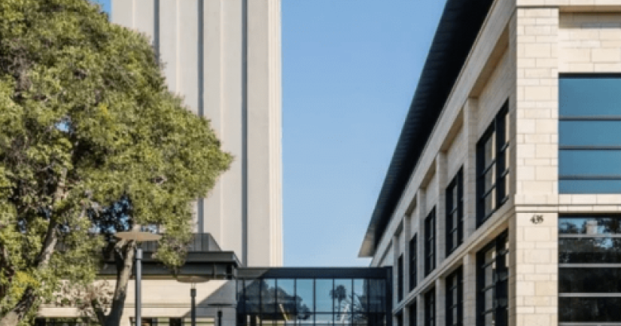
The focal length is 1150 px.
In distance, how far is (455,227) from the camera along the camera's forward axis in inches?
1150

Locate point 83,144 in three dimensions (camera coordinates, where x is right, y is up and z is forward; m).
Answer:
(-5.52, 0.44, 27.91)

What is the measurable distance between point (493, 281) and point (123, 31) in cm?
1303

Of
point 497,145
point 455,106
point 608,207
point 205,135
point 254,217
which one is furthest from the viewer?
point 254,217

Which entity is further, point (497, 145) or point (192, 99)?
point (192, 99)

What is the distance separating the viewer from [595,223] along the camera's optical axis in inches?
738

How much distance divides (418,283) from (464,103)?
43.3ft

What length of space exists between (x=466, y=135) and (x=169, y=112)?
927cm

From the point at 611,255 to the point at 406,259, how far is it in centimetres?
2509

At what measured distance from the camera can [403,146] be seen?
4107cm

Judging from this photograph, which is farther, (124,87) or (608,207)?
(124,87)

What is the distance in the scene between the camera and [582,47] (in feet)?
62.4

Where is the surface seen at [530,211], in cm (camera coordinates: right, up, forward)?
(357, -80, 1869)

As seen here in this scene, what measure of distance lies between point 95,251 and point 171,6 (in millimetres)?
43507

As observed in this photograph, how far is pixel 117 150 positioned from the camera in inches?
1104

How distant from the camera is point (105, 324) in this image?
108 ft

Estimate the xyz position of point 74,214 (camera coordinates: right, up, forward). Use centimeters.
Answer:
(-544, -118, 2651)

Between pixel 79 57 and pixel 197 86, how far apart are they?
44.8 metres

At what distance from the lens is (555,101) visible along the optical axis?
1877 centimetres

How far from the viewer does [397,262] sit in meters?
49.6

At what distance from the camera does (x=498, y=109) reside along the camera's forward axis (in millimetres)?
22019

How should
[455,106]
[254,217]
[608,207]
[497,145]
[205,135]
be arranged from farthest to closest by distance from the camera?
[254,217] > [205,135] > [455,106] > [497,145] > [608,207]

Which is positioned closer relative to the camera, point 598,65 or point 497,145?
point 598,65
